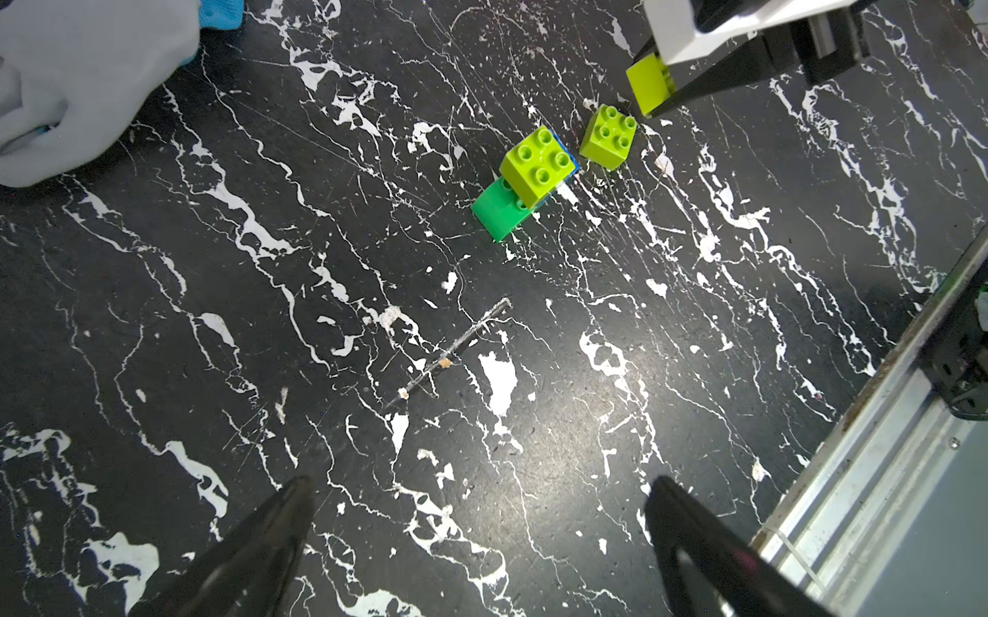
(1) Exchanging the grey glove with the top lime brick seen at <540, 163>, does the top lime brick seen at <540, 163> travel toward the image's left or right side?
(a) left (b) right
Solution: a
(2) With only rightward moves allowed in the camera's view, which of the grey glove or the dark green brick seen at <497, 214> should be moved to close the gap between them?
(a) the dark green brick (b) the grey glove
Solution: b
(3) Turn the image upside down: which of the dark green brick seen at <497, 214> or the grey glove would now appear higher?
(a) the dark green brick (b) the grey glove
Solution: a
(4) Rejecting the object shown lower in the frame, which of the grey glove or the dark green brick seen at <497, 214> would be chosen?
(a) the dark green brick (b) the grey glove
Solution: b
